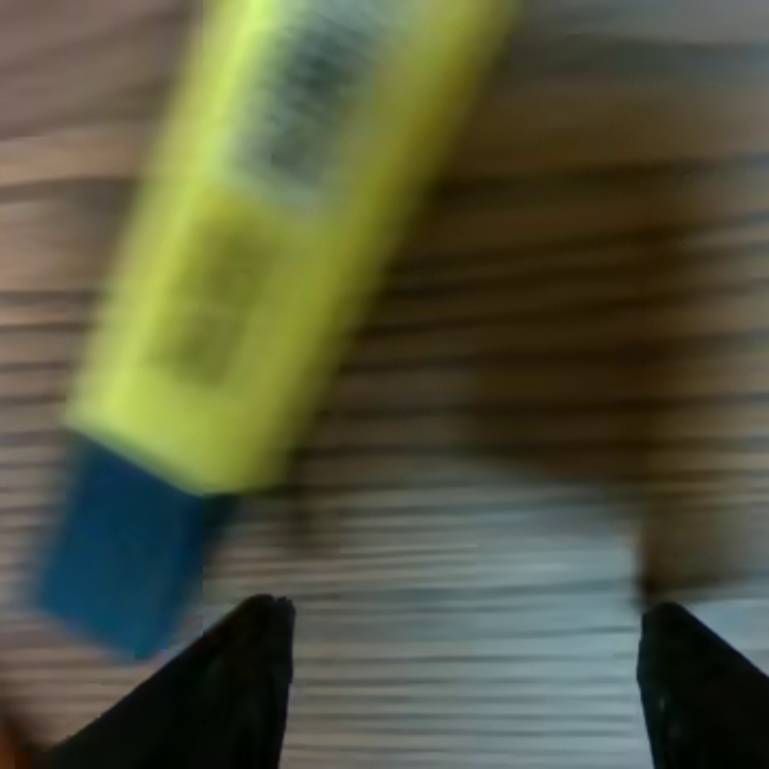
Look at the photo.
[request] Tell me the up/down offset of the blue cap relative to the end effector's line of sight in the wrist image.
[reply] Up 1.1 centimeters
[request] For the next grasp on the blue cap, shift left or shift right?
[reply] Left
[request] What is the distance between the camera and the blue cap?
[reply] Around 9.4 centimeters
